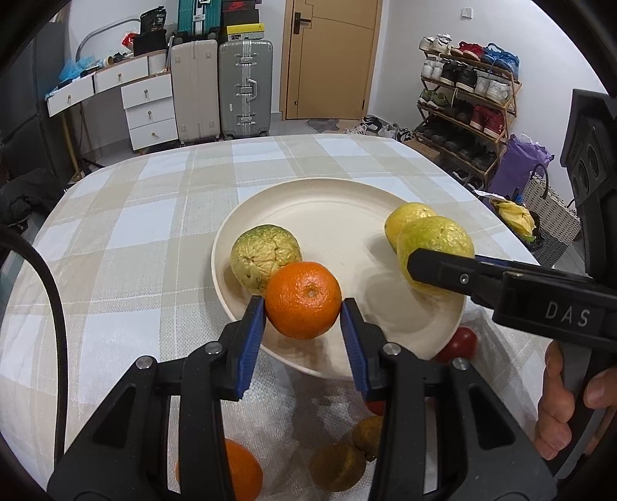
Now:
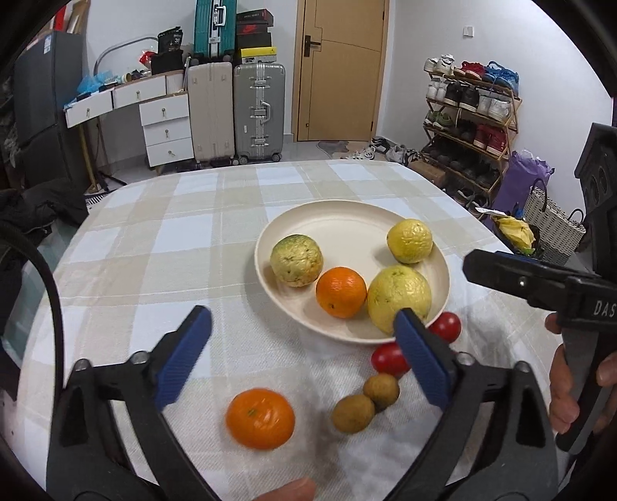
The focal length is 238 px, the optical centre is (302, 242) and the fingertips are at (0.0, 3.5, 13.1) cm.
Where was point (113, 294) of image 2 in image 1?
[65, 301]
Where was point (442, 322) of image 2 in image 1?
[456, 340]
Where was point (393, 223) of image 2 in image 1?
[391, 207]
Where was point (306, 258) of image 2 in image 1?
[274, 259]
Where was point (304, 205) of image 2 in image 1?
[283, 185]
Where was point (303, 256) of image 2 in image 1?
[269, 257]
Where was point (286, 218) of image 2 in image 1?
[258, 201]
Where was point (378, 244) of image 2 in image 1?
[373, 233]
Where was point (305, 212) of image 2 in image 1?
[283, 193]
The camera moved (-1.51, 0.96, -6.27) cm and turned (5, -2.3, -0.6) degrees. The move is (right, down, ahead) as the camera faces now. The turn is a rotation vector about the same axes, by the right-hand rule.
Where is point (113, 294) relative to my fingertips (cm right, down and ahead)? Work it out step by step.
In image 1: (65, 301)
Lens distortion: too large to triangulate
Depth by eye ≈ 21.9 cm
Right of the camera ≈ -23.4 cm
Down from the camera ≈ 6.4 cm
Offset = (right, down, depth) − fingertips = (-23.4, 6.4, 21.9) − (0.0, 3.5, 13.1) = (-23.4, 2.9, 8.8) cm
Between the fingers? no
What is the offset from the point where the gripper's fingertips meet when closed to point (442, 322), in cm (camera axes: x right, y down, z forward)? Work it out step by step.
In image 1: (456, 340)
Lens distortion: too large to triangulate
Depth by eye ≈ 19.1 cm
Right of the camera ≈ 13.5 cm
Down from the camera ≈ 7.7 cm
Offset = (right, down, depth) − fingertips = (13.5, 7.7, 19.1) − (0.0, 3.5, 13.1) = (13.5, 4.2, 6.0) cm
Between the fingers? no
